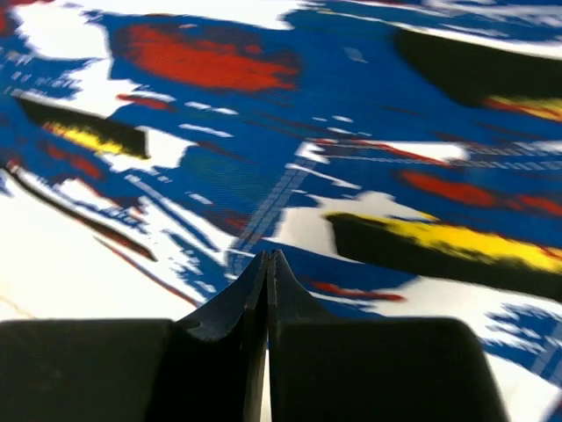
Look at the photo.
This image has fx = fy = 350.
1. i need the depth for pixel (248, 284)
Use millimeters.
about 103 mm
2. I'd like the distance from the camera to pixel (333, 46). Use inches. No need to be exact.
about 6 in
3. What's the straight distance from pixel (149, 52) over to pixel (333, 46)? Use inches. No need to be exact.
about 4 in
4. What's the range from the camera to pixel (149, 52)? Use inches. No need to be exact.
about 8 in
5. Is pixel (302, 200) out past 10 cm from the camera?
yes
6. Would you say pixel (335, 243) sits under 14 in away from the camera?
yes
